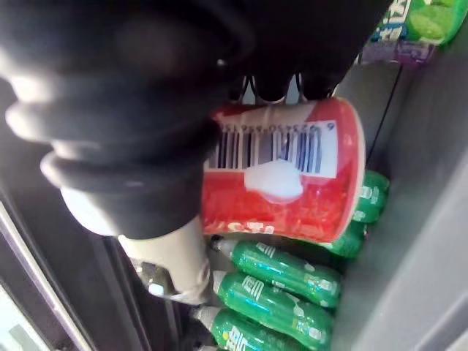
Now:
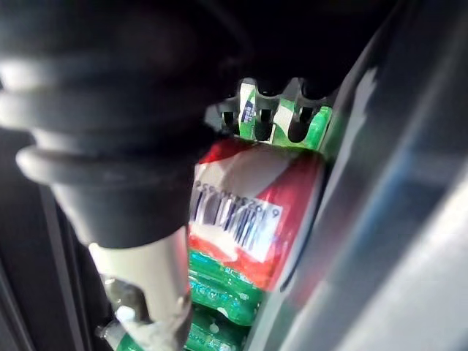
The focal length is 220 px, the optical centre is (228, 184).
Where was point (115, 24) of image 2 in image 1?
on the gripper
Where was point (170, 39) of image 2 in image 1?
on the gripper
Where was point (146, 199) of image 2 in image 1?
on the gripper
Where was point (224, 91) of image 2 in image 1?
on the gripper
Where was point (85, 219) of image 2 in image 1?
on the gripper
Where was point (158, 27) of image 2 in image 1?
on the gripper
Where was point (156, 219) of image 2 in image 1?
on the gripper
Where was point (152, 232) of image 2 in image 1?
on the gripper
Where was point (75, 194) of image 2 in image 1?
on the gripper
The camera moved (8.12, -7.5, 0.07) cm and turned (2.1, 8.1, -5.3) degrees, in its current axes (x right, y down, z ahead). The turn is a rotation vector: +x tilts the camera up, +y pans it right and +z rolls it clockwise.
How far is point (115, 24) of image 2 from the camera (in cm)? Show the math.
In image 1: it moves with the camera, so can't triangulate
Depth: about 3.8 cm
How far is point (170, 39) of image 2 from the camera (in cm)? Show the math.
In image 1: it moves with the camera, so can't triangulate
Depth: about 4.3 cm
